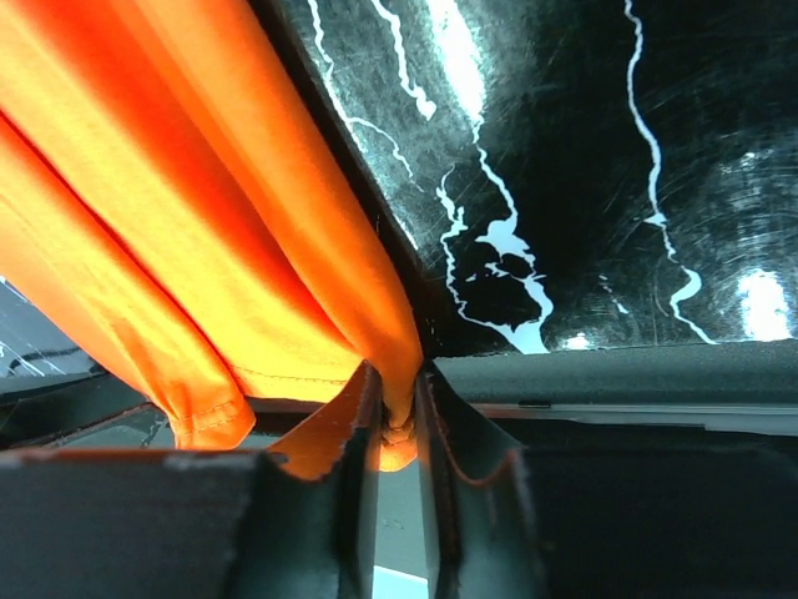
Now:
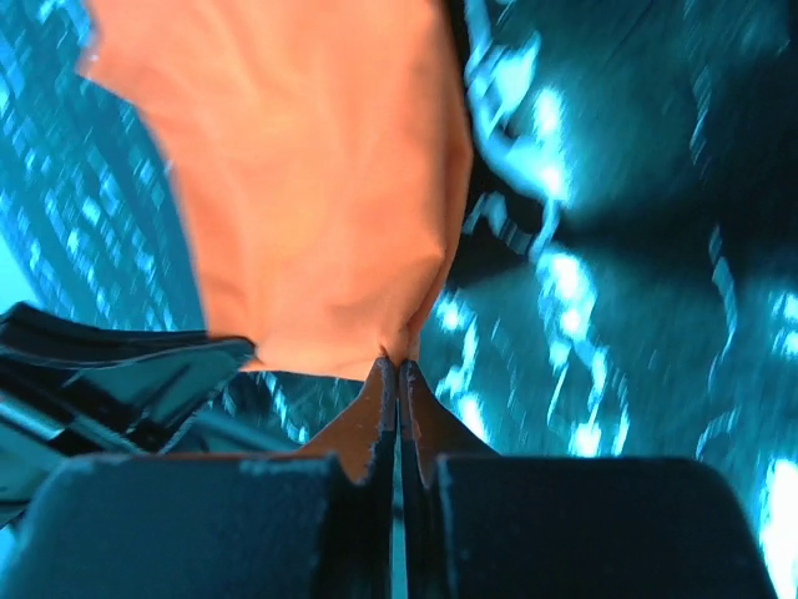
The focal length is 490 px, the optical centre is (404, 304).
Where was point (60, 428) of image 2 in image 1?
out of view
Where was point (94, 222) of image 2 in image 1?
out of view
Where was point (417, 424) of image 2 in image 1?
on the gripper
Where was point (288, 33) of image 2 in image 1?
out of view
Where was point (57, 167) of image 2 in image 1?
out of view
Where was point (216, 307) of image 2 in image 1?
out of view
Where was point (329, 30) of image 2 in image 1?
out of view
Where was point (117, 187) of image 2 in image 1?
out of view
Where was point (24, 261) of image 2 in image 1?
out of view
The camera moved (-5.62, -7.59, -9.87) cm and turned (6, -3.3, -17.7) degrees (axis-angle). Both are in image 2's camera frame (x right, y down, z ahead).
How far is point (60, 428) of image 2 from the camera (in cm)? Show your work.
Match in image 1: out of view, so can't triangulate
Estimated depth ≈ 23.3 cm
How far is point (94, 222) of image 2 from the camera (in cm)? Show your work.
Match in image 1: out of view, so can't triangulate
Estimated depth ≈ 41.3 cm
